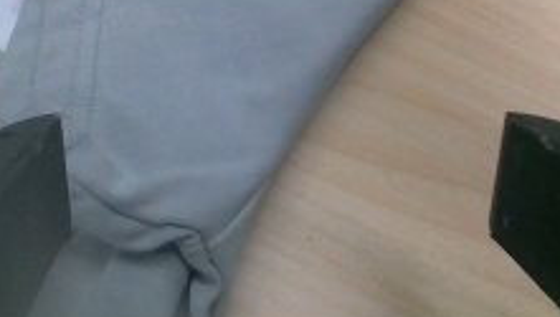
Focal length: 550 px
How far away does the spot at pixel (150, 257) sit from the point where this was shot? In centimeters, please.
Roughly 12.4 centimeters.
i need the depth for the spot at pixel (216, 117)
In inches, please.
I'd say 6.0 inches.
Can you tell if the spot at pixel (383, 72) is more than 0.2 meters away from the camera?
no
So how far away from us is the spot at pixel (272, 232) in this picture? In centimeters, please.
Roughly 14.1 centimeters from the viewpoint.
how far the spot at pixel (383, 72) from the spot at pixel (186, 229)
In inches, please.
Looks like 3.1 inches.
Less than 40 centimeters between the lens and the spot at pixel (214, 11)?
yes
